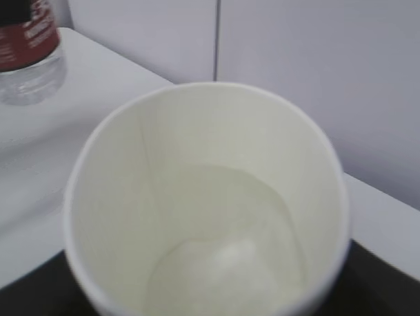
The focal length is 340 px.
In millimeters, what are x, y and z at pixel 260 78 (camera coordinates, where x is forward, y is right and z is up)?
(386, 58, 90)

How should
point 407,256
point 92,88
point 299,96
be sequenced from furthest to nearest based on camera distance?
point 92,88 → point 299,96 → point 407,256

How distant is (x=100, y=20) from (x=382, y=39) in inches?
18.63

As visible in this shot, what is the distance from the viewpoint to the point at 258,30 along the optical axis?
356 millimetres

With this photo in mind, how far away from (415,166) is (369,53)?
0.362 ft

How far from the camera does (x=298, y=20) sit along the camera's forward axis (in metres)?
0.32

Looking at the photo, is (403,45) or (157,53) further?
(157,53)

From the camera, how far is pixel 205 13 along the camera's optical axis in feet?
1.30

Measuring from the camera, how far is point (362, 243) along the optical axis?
10.43 inches

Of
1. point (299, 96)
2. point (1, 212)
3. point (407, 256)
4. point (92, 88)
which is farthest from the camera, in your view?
point (92, 88)

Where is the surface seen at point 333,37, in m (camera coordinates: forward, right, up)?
(0.303, 0.112, 0.109)

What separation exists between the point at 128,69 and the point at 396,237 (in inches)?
16.88

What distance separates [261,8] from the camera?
341 millimetres

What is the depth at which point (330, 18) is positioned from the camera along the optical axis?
0.30 metres

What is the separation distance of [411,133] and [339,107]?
0.07 m

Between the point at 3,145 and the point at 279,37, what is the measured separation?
323 mm

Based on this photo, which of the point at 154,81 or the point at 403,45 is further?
the point at 154,81

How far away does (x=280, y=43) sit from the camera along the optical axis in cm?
34.4

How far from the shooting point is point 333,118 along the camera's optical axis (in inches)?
13.51

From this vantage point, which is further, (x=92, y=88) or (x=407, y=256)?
(x=92, y=88)

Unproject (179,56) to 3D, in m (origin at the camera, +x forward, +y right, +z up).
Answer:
(0.468, -0.042, 0.141)

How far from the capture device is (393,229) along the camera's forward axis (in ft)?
0.90

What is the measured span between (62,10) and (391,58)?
0.62 metres
